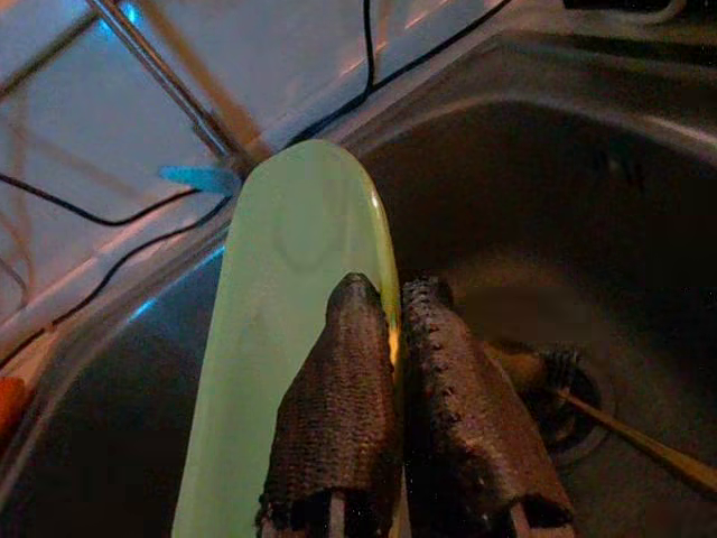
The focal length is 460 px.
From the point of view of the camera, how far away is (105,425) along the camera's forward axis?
1.330ft

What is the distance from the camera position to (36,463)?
35.1 centimetres

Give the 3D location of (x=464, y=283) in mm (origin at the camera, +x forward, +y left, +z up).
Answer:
(438, -103, -19)

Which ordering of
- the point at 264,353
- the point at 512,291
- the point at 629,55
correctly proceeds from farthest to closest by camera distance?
the point at 512,291 > the point at 629,55 > the point at 264,353

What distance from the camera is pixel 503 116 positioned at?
12.94 inches

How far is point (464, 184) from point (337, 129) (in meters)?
0.147

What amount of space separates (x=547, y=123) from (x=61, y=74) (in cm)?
41.1

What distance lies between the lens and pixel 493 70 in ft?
1.189

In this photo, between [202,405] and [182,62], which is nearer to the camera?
[202,405]

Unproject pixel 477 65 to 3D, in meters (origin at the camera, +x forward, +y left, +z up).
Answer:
(0.382, -0.101, 0.168)

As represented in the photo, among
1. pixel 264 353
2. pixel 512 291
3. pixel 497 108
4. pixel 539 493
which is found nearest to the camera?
pixel 539 493

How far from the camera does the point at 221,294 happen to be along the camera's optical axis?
8.65 inches

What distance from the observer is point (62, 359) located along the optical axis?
44.1cm

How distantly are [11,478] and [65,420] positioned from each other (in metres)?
0.055

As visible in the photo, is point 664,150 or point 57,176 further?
point 57,176

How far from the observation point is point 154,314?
1.433 ft

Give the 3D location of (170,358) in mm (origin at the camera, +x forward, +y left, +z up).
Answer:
(451, 188, -95)

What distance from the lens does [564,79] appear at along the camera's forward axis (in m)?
0.292

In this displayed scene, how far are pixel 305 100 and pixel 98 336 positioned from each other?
0.313 metres

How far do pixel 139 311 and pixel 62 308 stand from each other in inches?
6.13

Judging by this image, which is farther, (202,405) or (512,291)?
(512,291)

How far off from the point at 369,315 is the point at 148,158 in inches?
17.50

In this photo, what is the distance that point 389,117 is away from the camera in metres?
0.409
